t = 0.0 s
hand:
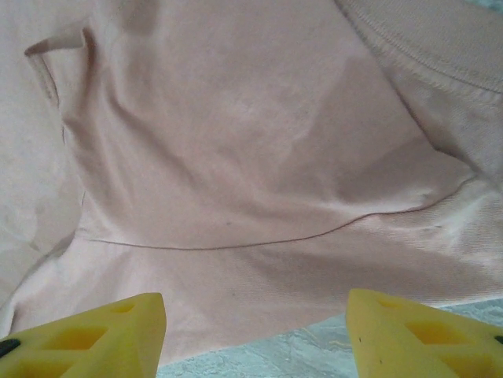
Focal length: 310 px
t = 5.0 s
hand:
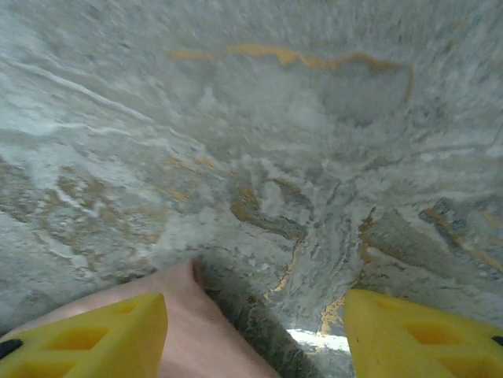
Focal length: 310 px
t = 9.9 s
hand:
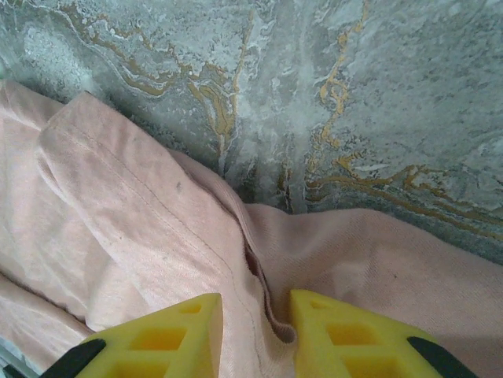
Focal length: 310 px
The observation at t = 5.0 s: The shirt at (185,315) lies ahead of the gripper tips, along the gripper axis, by 0.3 inches.
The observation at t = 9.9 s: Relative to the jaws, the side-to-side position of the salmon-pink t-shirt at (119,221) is 2.6 inches to the left.
